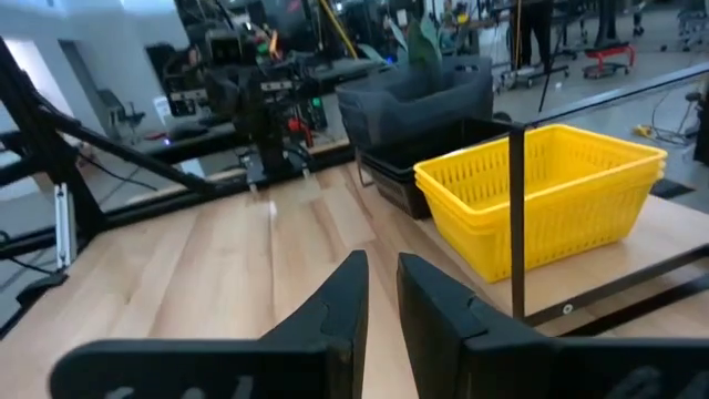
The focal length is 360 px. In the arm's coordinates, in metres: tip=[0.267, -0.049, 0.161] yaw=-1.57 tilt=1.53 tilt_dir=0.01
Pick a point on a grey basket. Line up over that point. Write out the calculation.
Grey basket: pixel (392, 106)
Spot straight below the gripper: below the image
Error right in the image ≈ 0.033 m
Error up in the image ≈ 0.367 m
Image right, in the arm's axes = (cos(yaw), sin(yaw)) = (cos(-1.57), sin(-1.57)) = (0.001, -1.000)
Image up, in the arm's axes = (-sin(yaw), cos(yaw)) = (1.000, 0.001)
Move = error right × image right + error up × image up = 0.033 × (0.001, -1.000) + 0.367 × (1.000, 0.001) = (0.367, -0.033) m
Target = tip + move = (0.267, -0.049) + (0.367, -0.033) = (0.634, -0.082) m
Length of the move = √(0.367² + (-0.033)²) = 0.368 m
Lined up before moving (within 0.02 m)? 0.368 ≥ 0.02, so no
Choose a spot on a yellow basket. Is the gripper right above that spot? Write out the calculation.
Yellow basket: pixel (569, 151)
Spot straight below the gripper: below the image
Error right in the image ≈ 0.190 m
Error up in the image ≈ 0.251 m
Image right, in the arm's axes = (cos(yaw), sin(yaw)) = (cos(-1.57), sin(-1.57)) = (0.001, -1.000)
Image up, in the arm's axes = (-sin(yaw), cos(yaw)) = (1.000, 0.001)
Move = error right × image right + error up × image up = 0.190 × (0.001, -1.000) + 0.251 × (1.000, 0.001) = (0.251, -0.190) m
Target = tip + move = (0.267, -0.049) + (0.251, -0.190) = (0.518, -0.239) m
Length of the move = √(0.251² + (-0.190)²) = 0.315 m
Lined up (within 0.02 m)? 0.315 ≥ 0.02, so no
